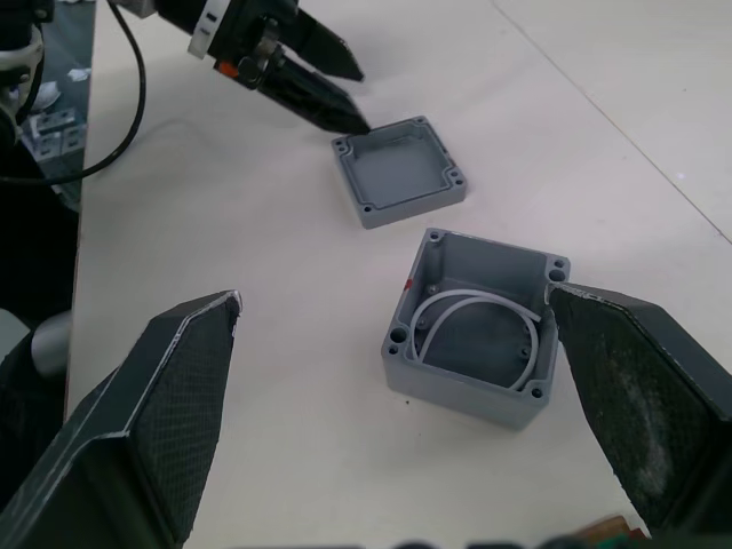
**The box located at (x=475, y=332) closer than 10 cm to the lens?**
nope

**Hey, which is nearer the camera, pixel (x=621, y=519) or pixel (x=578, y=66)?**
pixel (x=621, y=519)

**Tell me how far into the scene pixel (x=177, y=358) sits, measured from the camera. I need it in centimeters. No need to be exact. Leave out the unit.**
7

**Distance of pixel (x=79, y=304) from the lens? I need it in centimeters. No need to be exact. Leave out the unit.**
28

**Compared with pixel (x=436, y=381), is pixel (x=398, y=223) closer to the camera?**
nope

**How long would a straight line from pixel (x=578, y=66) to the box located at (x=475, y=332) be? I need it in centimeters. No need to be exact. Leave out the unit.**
27

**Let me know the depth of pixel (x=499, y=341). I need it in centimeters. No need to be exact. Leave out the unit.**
23

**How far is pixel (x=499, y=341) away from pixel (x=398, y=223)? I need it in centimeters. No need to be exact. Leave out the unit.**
10

